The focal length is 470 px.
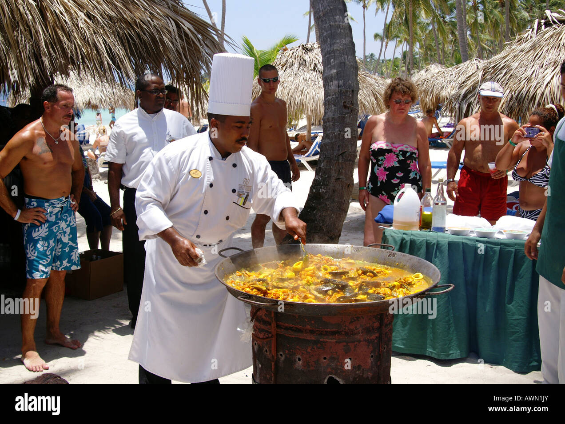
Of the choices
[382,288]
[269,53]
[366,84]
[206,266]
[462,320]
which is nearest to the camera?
[382,288]

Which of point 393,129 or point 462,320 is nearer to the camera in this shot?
point 462,320

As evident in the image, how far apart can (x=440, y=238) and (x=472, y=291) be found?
503 mm

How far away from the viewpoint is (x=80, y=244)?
736 cm

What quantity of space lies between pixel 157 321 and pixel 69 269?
176 cm

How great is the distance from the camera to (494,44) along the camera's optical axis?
6108cm

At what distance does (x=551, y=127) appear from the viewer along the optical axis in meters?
4.70

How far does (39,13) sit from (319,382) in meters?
4.30

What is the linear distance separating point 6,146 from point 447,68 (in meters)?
23.1

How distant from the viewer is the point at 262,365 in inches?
94.6

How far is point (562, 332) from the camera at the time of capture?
2.57 metres

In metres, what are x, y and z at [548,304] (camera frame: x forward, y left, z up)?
(2.87, -1.63, -0.56)

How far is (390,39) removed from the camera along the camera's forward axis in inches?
2451

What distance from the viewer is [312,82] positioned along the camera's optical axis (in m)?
13.7

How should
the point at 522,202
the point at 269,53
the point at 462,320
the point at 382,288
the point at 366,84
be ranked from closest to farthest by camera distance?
the point at 382,288, the point at 462,320, the point at 522,202, the point at 366,84, the point at 269,53

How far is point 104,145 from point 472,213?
14.6 m

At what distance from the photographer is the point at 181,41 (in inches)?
223

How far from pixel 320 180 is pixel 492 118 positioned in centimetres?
206

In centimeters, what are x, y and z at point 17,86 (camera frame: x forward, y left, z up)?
(662, 375, 177)

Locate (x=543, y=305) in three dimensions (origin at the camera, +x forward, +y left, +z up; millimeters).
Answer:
(2921, -1628, -582)

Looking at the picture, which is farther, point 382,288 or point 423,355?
point 423,355

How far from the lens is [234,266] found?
263cm

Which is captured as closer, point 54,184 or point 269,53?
point 54,184
